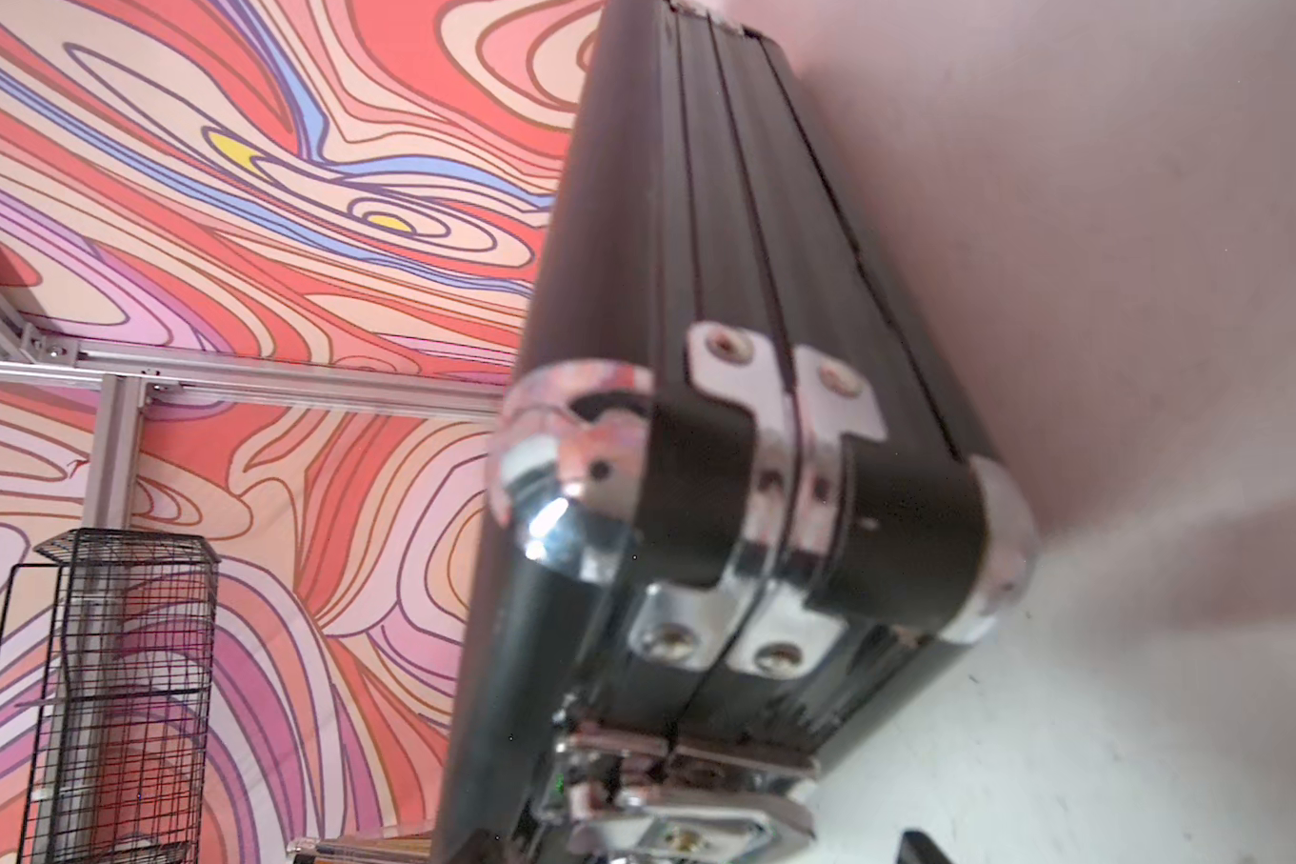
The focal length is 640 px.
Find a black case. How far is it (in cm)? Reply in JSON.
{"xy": [758, 533], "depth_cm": 7.4}
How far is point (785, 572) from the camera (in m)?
0.075
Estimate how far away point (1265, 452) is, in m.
0.096
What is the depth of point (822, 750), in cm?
11.1
